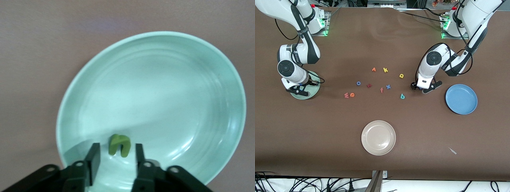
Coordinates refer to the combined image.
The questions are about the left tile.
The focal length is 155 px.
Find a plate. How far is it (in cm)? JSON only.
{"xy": [167, 88], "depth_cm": 16.7}
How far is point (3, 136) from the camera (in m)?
0.162
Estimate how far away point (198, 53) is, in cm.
14.8
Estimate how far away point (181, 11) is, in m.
0.152
